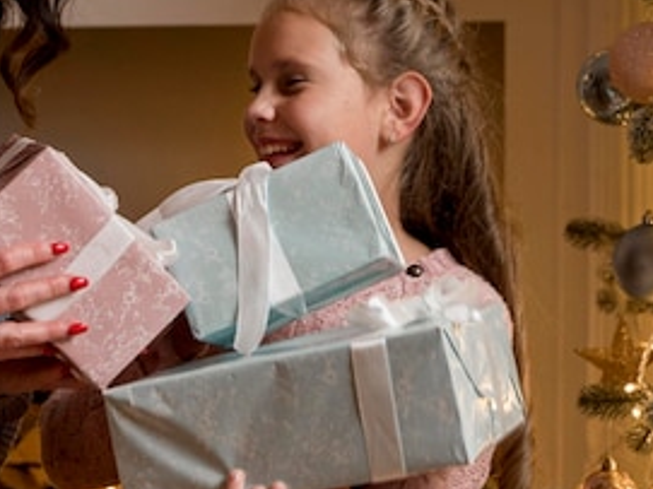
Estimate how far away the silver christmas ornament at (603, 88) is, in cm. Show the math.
Edges: (591, 57), (620, 125)
Real size ≈ 9.1 cm
Apparent size = √((620 - 591)² + (125 - 57)²) = 74 px
Focal length ≈ 1950 px
Depth = focal length × real size / apparent size = 1950 × 9.1 / 74 = 239.8 cm
